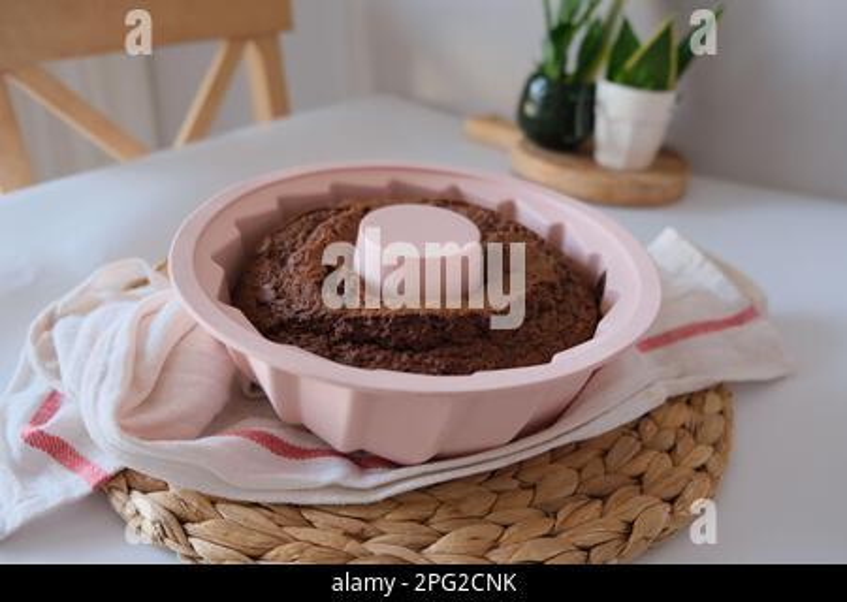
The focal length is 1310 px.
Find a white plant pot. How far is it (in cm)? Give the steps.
Location: (629, 125)
Endpoints: (614, 168), (642, 91)
Apparent span = sqrt((642 - 614)^2 + (168 - 91)^2) = 82 px
Physical span ≈ 6.9 cm
Depth = focal length * physical span / apparent span = 1310 * 6.9 / 82 = 110.2 cm
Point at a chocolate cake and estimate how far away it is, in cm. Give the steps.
Location: (411, 332)
Endpoints: (234, 290), (599, 316)
Apparent span = sqrt((599 - 234)^2 + (316 - 290)^2) = 366 px
Physical span ≈ 21.6 cm
Depth = focal length * physical span / apparent span = 1310 * 21.6 / 366 = 77.3 cm
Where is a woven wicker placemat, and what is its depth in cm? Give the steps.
Location: (471, 510)
Endpoints: (132, 538), (719, 476)
Apparent span = sqrt((719 - 132)^2 + (538 - 476)^2) = 590 px
Physical span ≈ 33.2 cm
Depth = focal length * physical span / apparent span = 1310 * 33.2 / 590 = 73.7 cm
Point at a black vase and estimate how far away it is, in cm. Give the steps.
Location: (556, 111)
Endpoints: (522, 96), (593, 128)
Apparent span = sqrt((593 - 522)^2 + (128 - 96)^2) = 78 px
Physical span ≈ 6.8 cm
Depth = focal length * physical span / apparent span = 1310 * 6.8 / 78 = 114.2 cm
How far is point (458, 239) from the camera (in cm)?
80.1
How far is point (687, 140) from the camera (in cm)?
117.3
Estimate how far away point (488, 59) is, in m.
1.300
